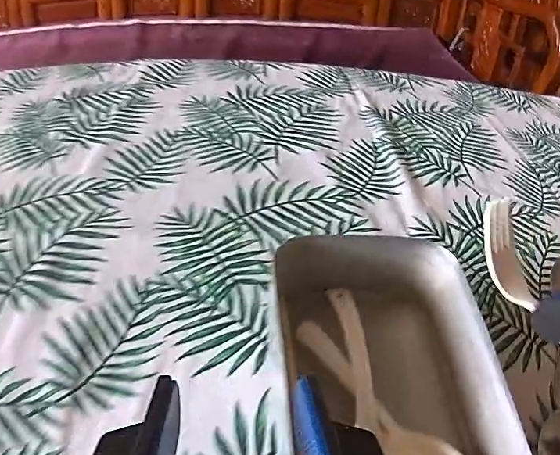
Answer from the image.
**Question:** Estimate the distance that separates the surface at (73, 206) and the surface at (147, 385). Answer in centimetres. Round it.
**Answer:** 19 centimetres

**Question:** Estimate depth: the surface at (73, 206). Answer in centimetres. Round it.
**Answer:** 38 centimetres

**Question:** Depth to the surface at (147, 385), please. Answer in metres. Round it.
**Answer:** 0.27 metres

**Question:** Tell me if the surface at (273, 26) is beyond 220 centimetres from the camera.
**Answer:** no

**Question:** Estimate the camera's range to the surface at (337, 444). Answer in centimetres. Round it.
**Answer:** 10 centimetres

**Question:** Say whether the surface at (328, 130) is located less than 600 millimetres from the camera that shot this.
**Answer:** yes

